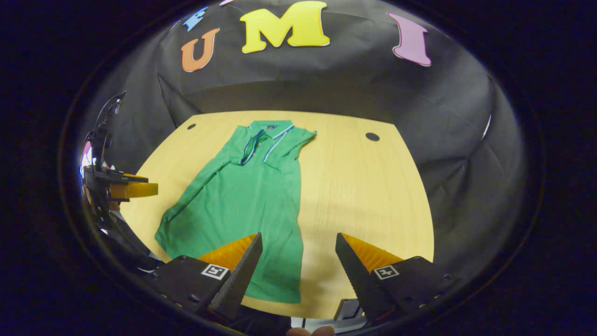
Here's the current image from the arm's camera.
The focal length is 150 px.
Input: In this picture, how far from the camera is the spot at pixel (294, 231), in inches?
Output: 10.4 in
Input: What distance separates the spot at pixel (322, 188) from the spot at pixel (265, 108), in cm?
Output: 52.6 cm
